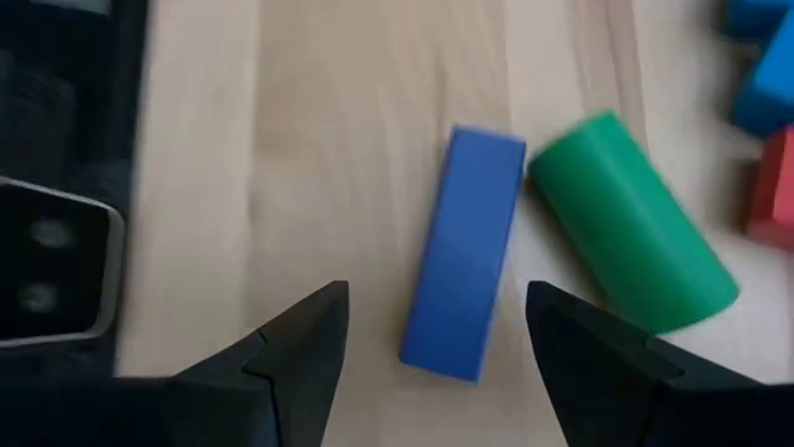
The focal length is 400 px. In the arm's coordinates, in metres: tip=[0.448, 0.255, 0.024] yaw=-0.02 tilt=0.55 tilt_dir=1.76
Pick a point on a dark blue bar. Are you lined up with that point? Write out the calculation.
Dark blue bar: at (465, 253)
Where the gripper would land: (441, 293)
Error right in the image ≈ 0.007 m
Error up in the image ≈ 0.012 m
Image right, in the arm's axes = (cos(yaw), sin(yaw)) = (cos(-0.02), sin(-0.02)) = (1.000, -0.020)
Image up, in the arm's axes = (-sin(yaw), cos(yaw)) = (0.020, 1.000)
Move = error right × image right + error up × image up = 0.007 × (1.000, -0.020) + 0.012 × (0.020, 1.000) = (0.007, 0.012) m
Target = tip + move = (0.448, 0.255) + (0.007, 0.012) = (0.455, 0.267) m
Length of the move = √(0.007² + 0.012²) = 0.014 m
Lined up (within 0.02 m)? 0.014 < 0.02, so yes
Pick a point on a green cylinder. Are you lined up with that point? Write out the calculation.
Green cylinder: at (633, 224)
Where the gripper would land: (441, 293)
Error right in the image ≈ 0.053 m
Error up in the image ≈ 0.019 m
Image right, in the arm's axes = (cos(yaw), sin(yaw)) = (cos(-0.02), sin(-0.02)) = (1.000, -0.020)
Image up, in the arm's axes = (-sin(yaw), cos(yaw)) = (0.020, 1.000)
Move = error right × image right + error up × image up = 0.053 × (1.000, -0.020) + 0.019 × (0.020, 1.000) = (0.053, 0.018) m
Target = tip + move = (0.448, 0.255) + (0.053, 0.018) = (0.501, 0.273) m
Length of the move = √(0.053² + 0.018²) = 0.056 m
Lined up (within 0.02 m)? 0.056 ≥ 0.02, so no
